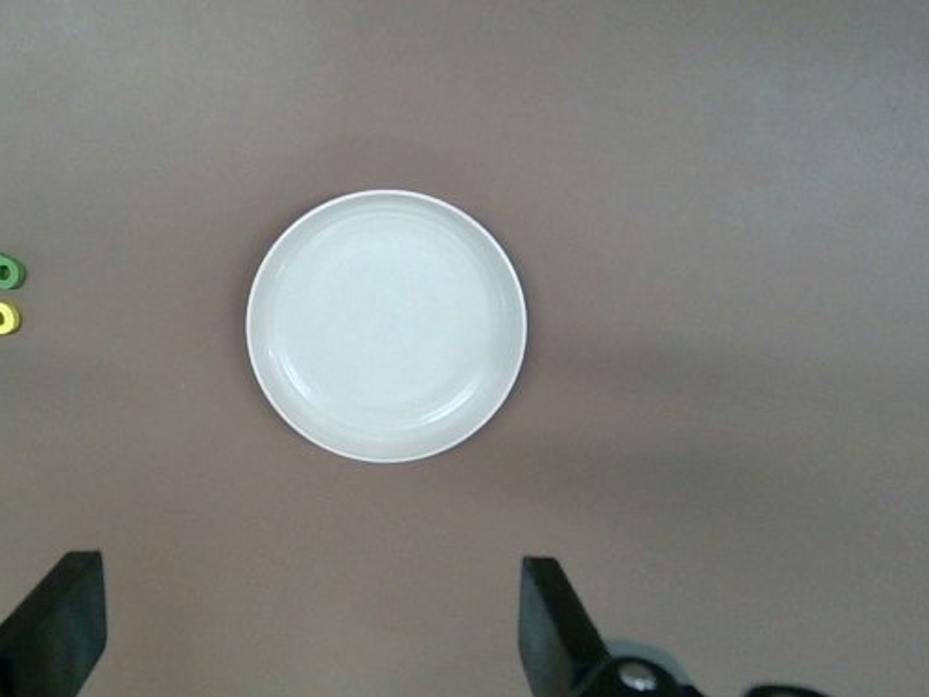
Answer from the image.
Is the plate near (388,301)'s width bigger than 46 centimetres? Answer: no
